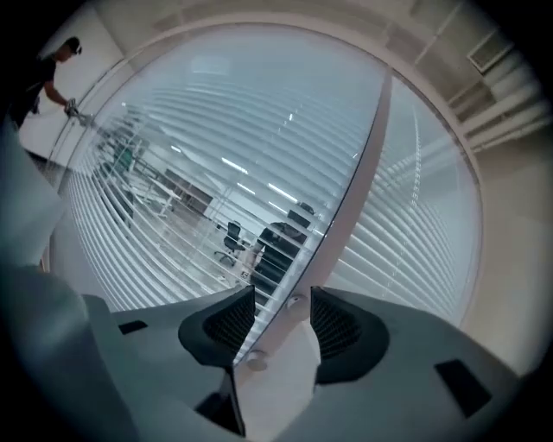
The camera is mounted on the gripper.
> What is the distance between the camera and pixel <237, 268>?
17.5 cm
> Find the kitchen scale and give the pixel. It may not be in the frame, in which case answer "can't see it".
can't see it
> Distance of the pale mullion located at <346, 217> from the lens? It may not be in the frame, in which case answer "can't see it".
15.9 cm
